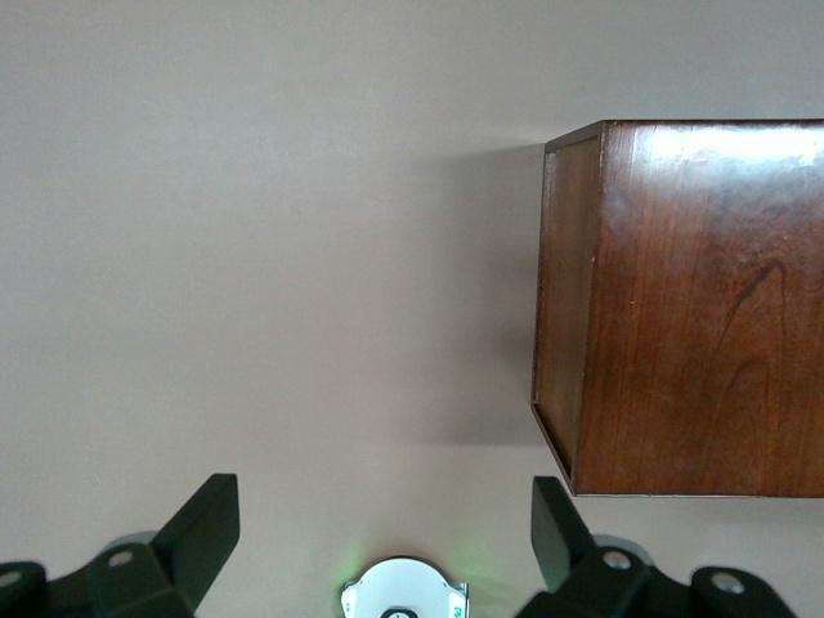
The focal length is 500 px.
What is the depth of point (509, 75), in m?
0.591
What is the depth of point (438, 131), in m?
0.608
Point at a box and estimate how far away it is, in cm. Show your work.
Position in the image: (681, 309)
Endpoints: (677, 120), (677, 493)
Apparent size = 493 - 120 = 373 px
Real size ~ 34.0 cm
Depth = focal length * real size / apparent size = 500 * 34.0 / 373 = 45.6 cm
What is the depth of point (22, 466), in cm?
73.0
